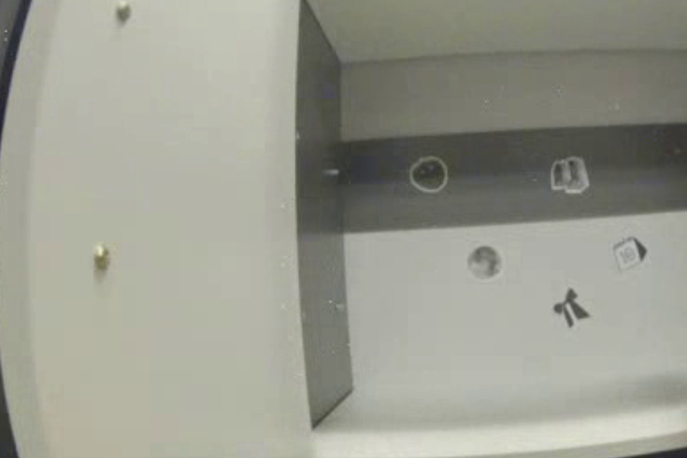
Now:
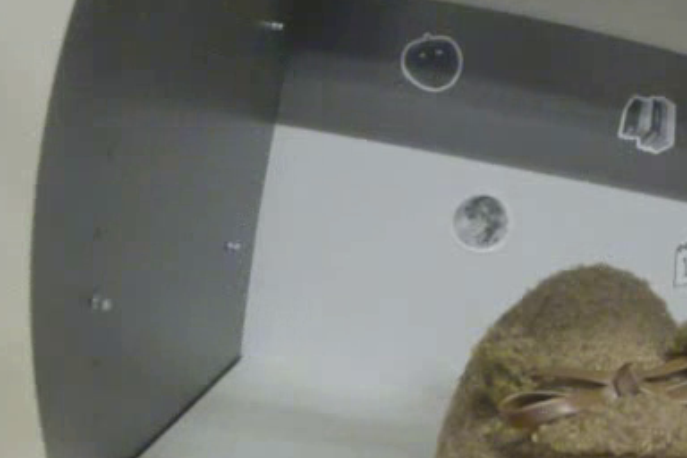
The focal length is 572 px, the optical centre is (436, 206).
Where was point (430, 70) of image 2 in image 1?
[429, 179]
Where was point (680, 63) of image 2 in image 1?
[581, 132]
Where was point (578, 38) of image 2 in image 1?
[509, 137]
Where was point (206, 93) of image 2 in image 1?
[317, 211]
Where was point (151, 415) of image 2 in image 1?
[323, 394]
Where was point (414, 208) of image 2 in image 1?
[440, 265]
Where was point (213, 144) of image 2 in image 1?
[325, 238]
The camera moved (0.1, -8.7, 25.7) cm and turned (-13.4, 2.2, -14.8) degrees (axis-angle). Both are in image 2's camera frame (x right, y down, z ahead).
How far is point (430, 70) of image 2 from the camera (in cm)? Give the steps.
In image 1: (429, 179)
Lens distortion: too large to triangulate
Estimated depth: about 39.4 cm
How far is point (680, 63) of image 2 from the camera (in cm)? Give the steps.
In image 1: (581, 132)
Lens distortion: too large to triangulate
Estimated depth: about 39.7 cm
